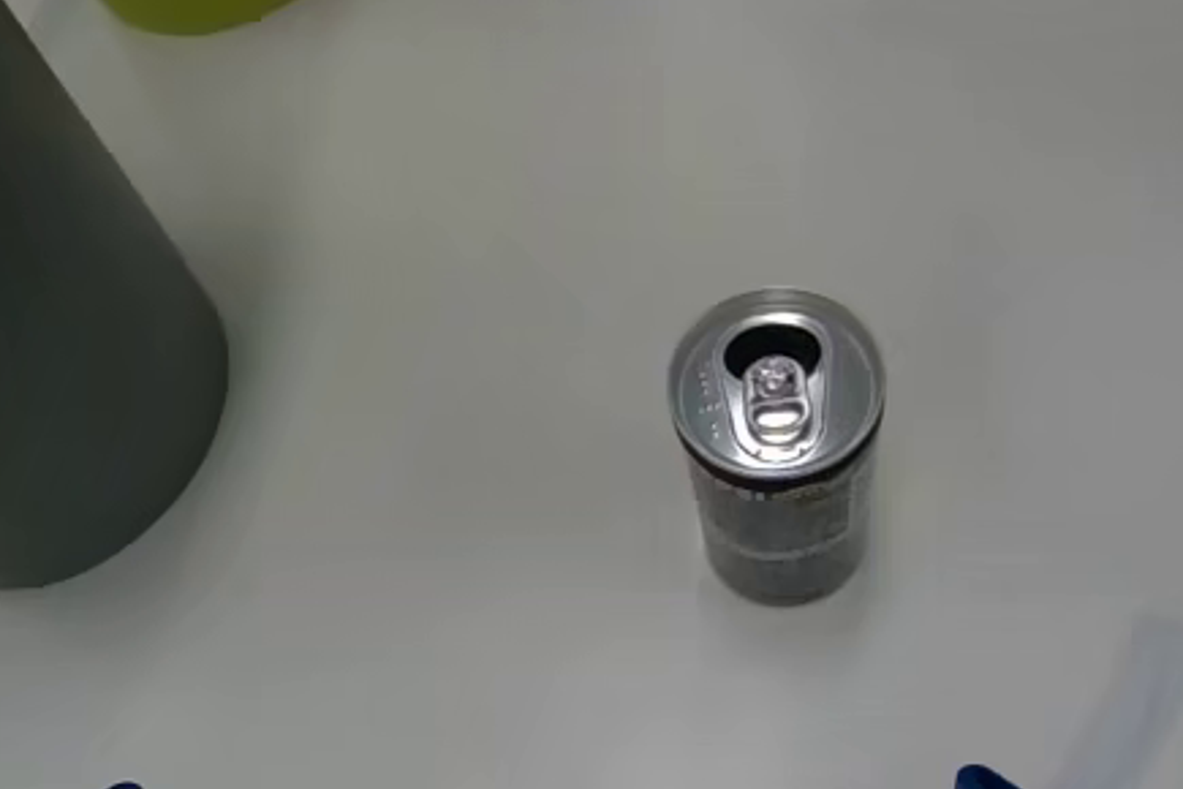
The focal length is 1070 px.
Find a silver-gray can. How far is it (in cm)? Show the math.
Pixel: (781, 425)
Edge pixels: (686, 446), (874, 446)
Size in the image = 874 - 686 = 188 px
Physical size ≈ 4.5 cm
Depth = focal length × physical size / size in the image = 1070 × 4.5 / 188 = 25.6 cm
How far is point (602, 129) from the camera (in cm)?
43.1
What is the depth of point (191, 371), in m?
0.389
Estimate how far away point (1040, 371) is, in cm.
35.3
